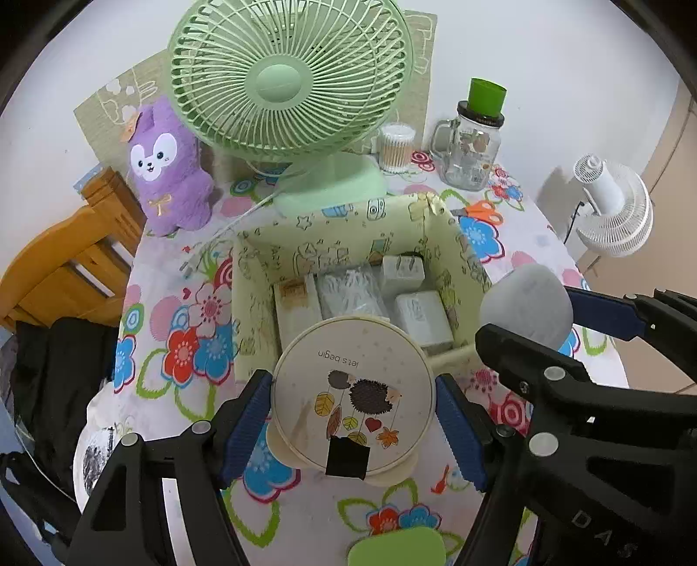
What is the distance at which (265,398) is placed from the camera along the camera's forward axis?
0.103m

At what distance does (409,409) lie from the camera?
10.8 centimetres

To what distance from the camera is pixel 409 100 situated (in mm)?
355

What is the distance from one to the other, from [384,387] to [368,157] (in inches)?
17.10

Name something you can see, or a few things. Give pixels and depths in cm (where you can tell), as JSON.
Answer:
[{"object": "glass mug jar", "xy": [475, 147]}, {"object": "grey case", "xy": [526, 308], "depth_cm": 9.8}, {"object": "purple plush", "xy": [167, 169], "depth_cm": 27.1}, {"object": "round cream tin", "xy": [353, 391], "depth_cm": 11.1}, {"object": "wooden chair", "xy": [65, 269]}, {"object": "green oval case", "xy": [397, 547]}]

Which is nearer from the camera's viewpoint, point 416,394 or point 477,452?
point 477,452

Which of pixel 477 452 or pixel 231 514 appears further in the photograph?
pixel 231 514

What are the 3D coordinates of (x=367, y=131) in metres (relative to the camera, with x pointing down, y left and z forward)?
(-0.172, -0.017, 0.226)

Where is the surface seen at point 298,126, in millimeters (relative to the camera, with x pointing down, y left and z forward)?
(-151, 45, 188)

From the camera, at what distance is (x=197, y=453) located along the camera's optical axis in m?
0.060

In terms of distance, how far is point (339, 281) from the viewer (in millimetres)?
273

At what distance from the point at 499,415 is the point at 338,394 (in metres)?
0.209

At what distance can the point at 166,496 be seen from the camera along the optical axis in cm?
18.5

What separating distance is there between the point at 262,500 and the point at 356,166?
0.452 m

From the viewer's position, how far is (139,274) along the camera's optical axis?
0.327 m

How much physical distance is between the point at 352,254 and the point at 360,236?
2.4 centimetres

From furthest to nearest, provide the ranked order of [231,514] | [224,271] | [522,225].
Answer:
[522,225] > [224,271] > [231,514]

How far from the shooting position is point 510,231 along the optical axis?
0.340 meters
